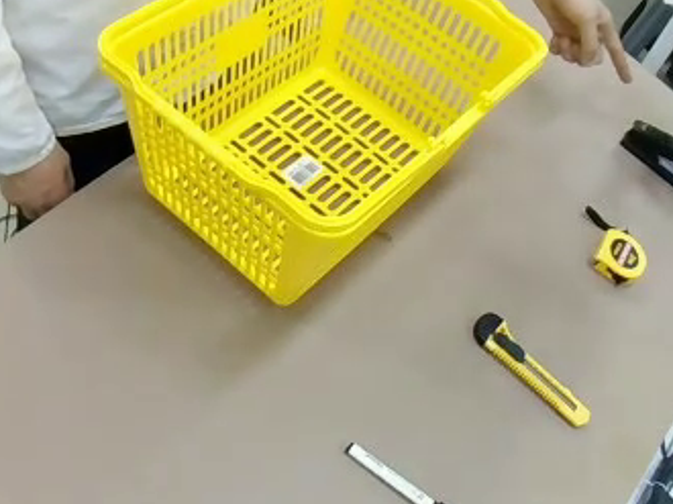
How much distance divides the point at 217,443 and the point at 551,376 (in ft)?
1.08

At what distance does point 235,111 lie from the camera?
0.76 metres

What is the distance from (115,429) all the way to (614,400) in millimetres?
487

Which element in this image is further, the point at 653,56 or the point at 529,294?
the point at 653,56

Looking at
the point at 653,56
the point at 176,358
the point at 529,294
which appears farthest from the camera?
the point at 653,56

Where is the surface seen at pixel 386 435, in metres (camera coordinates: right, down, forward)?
(0.045, 0.159, 0.630)

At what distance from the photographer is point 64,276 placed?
0.64 metres

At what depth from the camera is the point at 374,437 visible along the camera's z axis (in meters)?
0.63

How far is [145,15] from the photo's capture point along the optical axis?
1.898 ft

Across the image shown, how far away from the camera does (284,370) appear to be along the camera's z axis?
0.64 m

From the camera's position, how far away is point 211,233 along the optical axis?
0.64m

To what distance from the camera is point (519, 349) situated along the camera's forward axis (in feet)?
2.29

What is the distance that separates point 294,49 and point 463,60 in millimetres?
182

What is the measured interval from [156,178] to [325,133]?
22.0cm

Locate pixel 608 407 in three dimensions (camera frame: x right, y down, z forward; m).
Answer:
(0.278, 0.150, 0.704)

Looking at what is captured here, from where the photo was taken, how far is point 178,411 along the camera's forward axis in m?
0.60

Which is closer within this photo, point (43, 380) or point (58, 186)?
point (43, 380)

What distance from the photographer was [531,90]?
0.94m

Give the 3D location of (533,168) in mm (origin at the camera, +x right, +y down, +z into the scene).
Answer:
(233, -102, 855)

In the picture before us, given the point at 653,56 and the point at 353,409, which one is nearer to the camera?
the point at 353,409

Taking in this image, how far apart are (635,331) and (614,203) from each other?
17.5 centimetres

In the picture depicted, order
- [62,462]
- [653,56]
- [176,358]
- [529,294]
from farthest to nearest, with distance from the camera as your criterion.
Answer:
[653,56]
[529,294]
[176,358]
[62,462]

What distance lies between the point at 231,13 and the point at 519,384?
441 millimetres
